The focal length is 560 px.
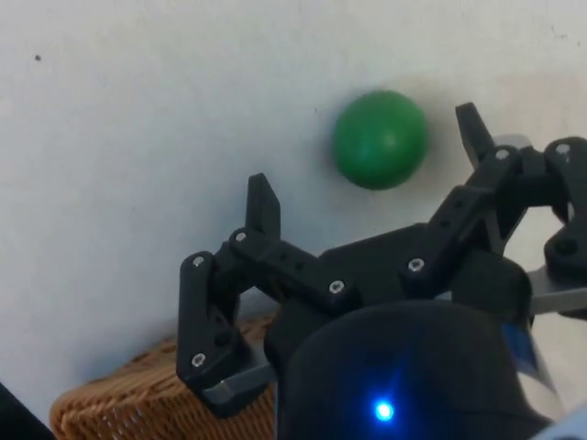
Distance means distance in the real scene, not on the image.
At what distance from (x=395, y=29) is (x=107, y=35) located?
0.419 feet

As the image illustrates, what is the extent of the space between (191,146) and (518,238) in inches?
7.15

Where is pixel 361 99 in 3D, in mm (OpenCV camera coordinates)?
(29, -57, 243)

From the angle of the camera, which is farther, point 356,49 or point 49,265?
point 49,265

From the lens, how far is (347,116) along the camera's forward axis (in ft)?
0.79

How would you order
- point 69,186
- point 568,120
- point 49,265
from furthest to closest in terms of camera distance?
point 49,265 > point 69,186 > point 568,120

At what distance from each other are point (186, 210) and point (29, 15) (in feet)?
0.38

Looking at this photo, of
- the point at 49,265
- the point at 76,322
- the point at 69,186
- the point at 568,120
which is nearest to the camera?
the point at 568,120

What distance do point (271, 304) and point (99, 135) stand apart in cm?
13.7

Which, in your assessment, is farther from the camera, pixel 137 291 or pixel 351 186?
pixel 137 291

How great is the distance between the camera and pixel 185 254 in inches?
12.61

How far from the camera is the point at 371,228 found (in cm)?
30.4

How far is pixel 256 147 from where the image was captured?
0.916ft

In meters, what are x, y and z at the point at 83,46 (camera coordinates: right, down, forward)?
(-0.096, -0.083, 0.255)

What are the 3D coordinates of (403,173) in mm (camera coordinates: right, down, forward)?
(46, -24, 240)

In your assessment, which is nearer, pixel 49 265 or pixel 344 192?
pixel 344 192

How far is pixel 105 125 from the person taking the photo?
277 mm

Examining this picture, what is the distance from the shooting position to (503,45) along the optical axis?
0.25 meters

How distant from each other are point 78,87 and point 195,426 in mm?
238

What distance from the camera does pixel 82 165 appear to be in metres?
0.29

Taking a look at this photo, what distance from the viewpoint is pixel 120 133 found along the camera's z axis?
0.913 ft

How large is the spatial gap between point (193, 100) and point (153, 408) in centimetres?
21.5

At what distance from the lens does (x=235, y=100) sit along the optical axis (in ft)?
0.87
